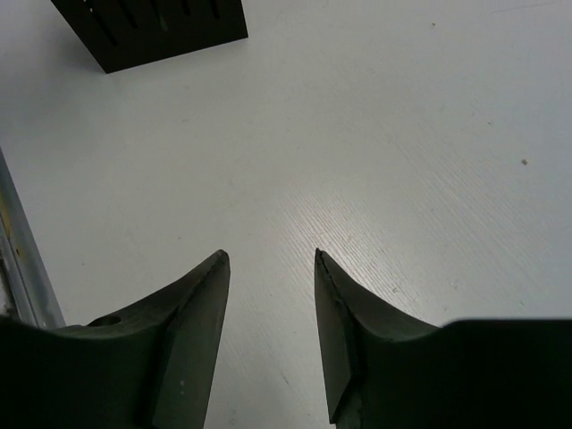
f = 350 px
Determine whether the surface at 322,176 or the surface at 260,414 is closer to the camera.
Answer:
surface at 260,414
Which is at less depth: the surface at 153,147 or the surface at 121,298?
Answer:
surface at 121,298
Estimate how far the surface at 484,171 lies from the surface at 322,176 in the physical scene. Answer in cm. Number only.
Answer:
17.0
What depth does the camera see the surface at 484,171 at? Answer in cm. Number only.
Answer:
36.3
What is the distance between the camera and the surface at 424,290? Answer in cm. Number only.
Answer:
32.6
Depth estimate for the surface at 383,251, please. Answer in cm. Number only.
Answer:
34.2
